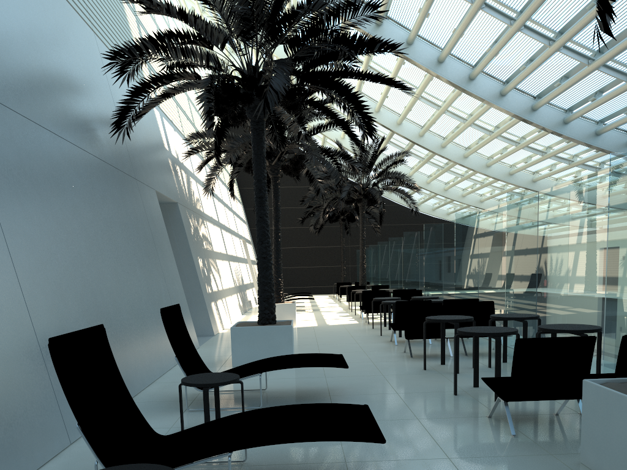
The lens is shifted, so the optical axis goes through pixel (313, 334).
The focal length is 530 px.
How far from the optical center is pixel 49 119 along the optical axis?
6.26 metres

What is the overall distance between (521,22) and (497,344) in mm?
8740

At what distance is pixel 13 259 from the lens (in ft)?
15.4

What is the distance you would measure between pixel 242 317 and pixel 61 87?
38.3 feet

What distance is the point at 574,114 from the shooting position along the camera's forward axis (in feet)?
45.9

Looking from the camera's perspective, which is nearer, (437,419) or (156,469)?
(156,469)

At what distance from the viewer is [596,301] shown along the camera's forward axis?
6888mm

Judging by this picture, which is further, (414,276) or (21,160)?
(414,276)

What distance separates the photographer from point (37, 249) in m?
5.15

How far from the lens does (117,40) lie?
10.8 meters

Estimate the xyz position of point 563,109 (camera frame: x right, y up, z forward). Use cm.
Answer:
(687, 618, 1470)

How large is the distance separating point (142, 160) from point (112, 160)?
2.03 m

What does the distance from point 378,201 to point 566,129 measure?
7.04 metres

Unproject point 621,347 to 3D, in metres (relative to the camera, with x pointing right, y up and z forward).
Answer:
(2.69, -0.11, 4.66)

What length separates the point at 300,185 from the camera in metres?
32.9

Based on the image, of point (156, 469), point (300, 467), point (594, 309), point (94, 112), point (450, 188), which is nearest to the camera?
point (156, 469)

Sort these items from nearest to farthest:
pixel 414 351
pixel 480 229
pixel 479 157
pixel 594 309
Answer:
pixel 594 309, pixel 414 351, pixel 480 229, pixel 479 157

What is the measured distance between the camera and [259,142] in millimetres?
8807

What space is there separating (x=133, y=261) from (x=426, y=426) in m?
5.23

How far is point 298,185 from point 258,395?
28.1 metres

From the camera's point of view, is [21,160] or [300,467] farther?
[21,160]

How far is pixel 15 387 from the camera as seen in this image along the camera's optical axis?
4.22m

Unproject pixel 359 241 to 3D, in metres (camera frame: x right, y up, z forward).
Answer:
(2.85, 5.81, 33.41)
